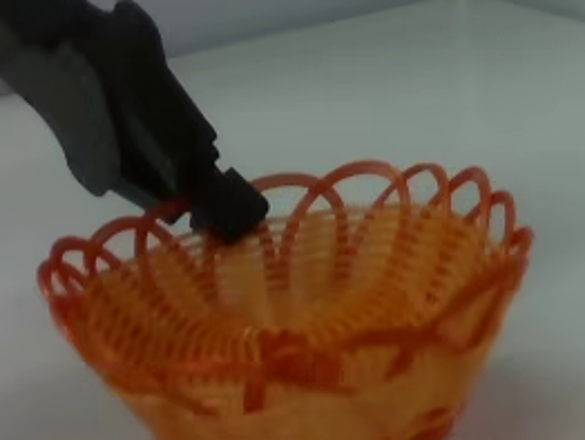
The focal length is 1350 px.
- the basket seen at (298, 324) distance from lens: 44 cm
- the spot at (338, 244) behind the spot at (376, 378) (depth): 11 cm
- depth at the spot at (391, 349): 35 cm
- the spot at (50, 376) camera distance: 50 cm
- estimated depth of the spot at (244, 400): 34 cm
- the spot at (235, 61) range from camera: 91 cm
